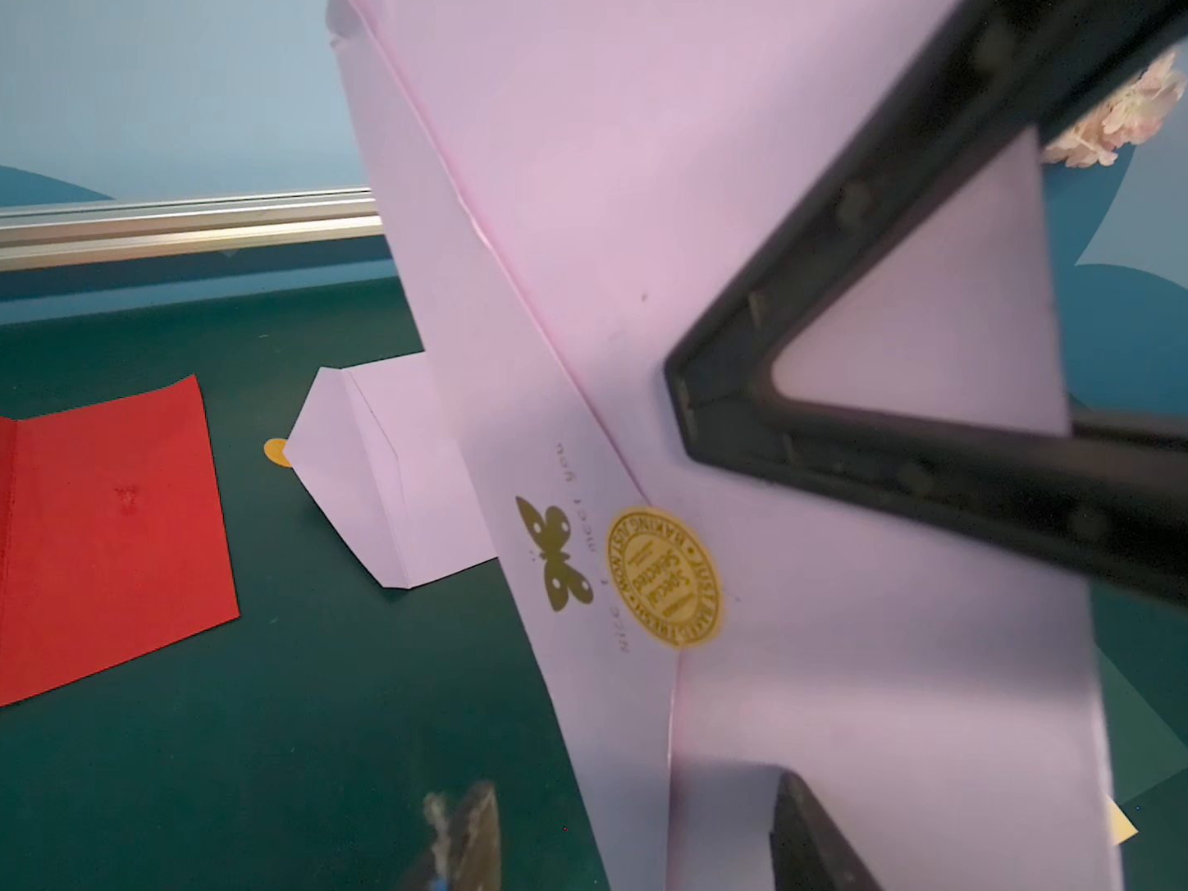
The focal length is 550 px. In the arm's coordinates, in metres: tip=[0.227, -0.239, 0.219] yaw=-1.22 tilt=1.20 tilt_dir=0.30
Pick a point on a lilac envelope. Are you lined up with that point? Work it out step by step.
Lilac envelope: pixel (628, 152)
Where the gripper would land, going straight down: (611, 842)
Gap right in the picture ~ -0.011 m, after correcting for the viewing angle (in raw pixels, the point is right of the landing spot)
Gap up in the picture ~ 0.058 m
Picture right, in the arm's axes = (cos(yaw), sin(yaw)) = (cos(-1.22), sin(-1.22)) = (0.344, -0.939)
Picture up, in the arm's axes = (-sin(yaw), cos(yaw)) = (0.939, 0.344)
Move = gap right * picture right + gap up * picture up = -0.011 * (0.344, -0.939) + 0.058 * (0.939, 0.344) = (0.051, 0.030) m
Goal = tip + move = (0.227, -0.239) + (0.051, 0.030) = (0.278, -0.209) m
Length of the move = sqrt(0.051**2 + 0.030**2) = 0.059 m
Lined up (within 0.02 m)? 0.059 >= 0.02, so no
